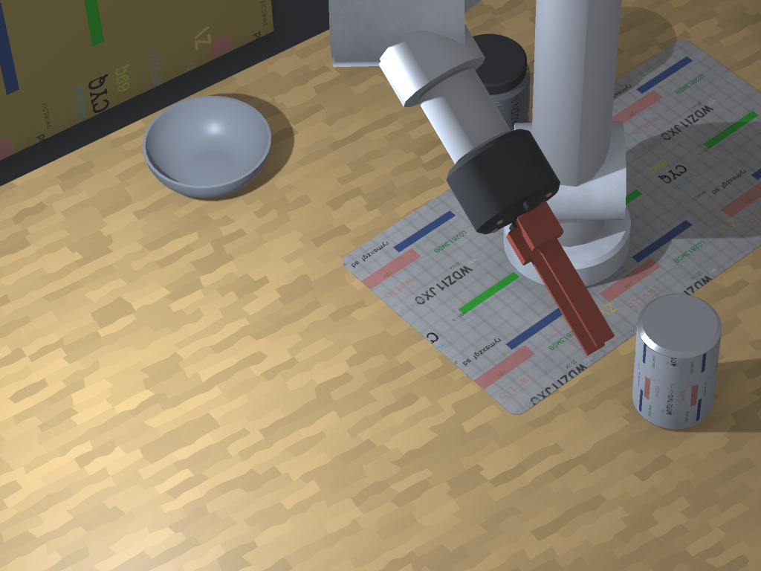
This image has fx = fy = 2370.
camera to the spot at pixel (162, 100) distance pls
=> 3.76 m
How far is the can at pixel (676, 360) from me, looking through this camera?
=> 2.07 m
Tell which is farther away: the bowl at pixel (207, 146) or the spot at pixel (666, 367).
=> the bowl at pixel (207, 146)
